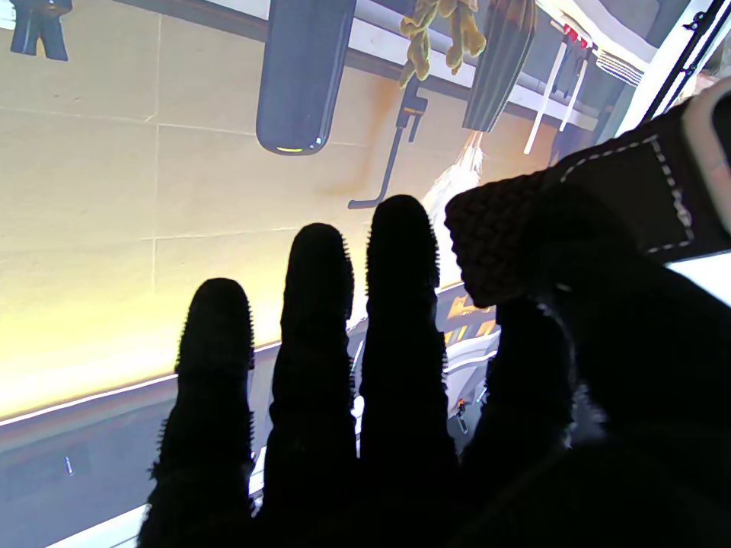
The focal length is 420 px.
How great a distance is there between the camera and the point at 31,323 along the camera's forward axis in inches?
13.40

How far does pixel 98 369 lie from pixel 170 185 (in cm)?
19.1

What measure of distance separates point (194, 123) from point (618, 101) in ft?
3.217

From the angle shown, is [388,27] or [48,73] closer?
[48,73]

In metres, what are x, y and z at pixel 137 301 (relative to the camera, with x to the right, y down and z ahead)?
(-0.211, 0.025, 0.391)

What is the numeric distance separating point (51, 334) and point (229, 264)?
16.0 cm

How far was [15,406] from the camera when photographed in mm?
365

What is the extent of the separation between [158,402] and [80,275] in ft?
0.601

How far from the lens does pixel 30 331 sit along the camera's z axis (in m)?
0.342

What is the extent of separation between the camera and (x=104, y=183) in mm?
327

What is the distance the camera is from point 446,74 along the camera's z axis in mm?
524

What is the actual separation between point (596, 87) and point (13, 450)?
1.065 m

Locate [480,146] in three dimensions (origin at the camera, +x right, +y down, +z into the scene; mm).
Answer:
(184, -204, 658)

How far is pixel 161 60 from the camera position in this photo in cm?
31.2

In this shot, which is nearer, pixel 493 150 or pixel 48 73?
pixel 48 73

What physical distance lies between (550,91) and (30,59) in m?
0.732

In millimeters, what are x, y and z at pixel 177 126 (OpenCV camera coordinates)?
(-152, -119, 341)

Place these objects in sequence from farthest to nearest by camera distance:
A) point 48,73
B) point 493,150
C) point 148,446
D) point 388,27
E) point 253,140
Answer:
1. point 493,150
2. point 148,446
3. point 388,27
4. point 253,140
5. point 48,73

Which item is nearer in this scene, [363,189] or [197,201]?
[197,201]

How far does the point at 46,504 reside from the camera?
434 millimetres

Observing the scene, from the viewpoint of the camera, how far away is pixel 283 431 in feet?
0.333

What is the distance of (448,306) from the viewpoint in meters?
0.883

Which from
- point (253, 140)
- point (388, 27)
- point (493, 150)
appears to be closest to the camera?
point (253, 140)
